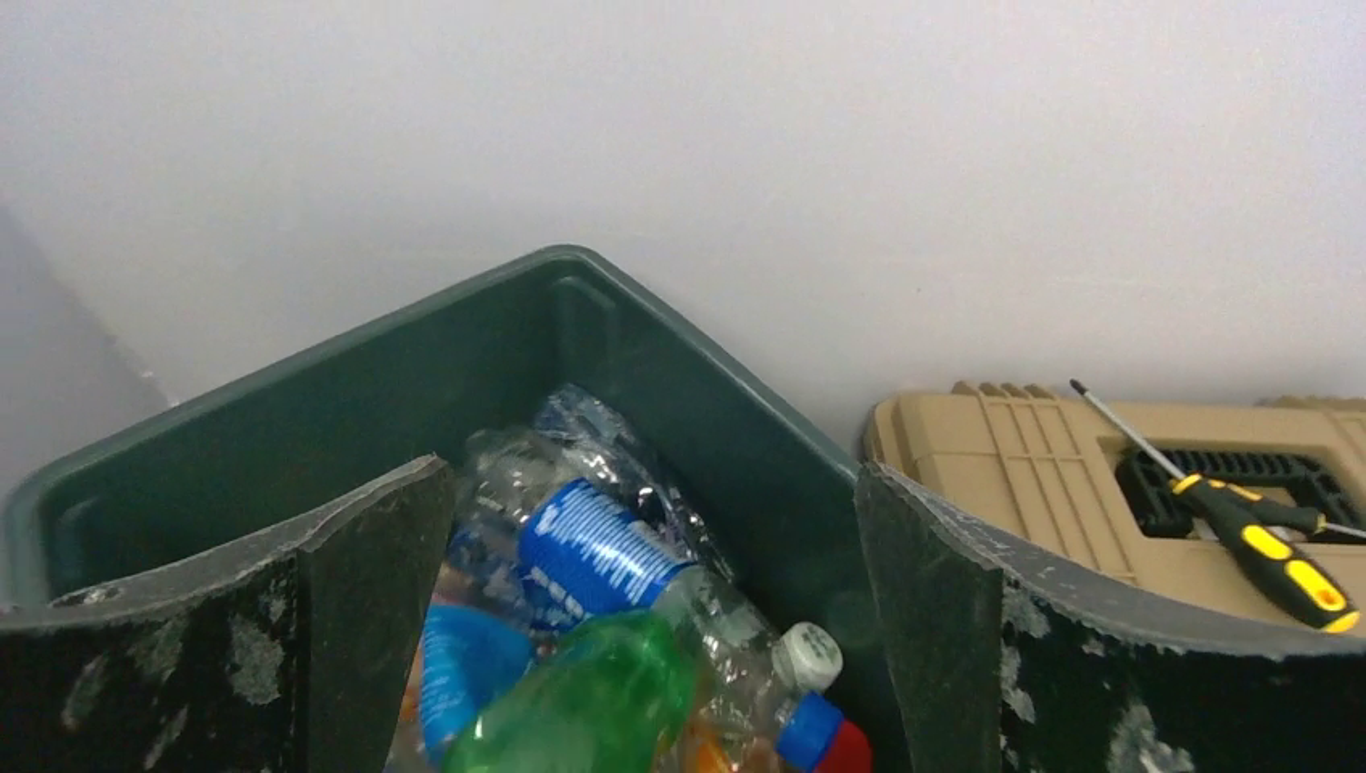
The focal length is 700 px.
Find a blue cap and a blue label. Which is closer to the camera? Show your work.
Blue cap: pixel (812, 725), depth ≈ 29.9 cm
Blue label: pixel (600, 564), depth ≈ 33.5 cm
Depths: 29.9 < 33.5
Answer: blue cap
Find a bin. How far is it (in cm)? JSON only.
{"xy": [443, 371], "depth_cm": 35.5}
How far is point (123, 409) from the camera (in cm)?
45.1
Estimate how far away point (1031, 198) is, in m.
0.401
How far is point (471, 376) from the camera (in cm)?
36.8
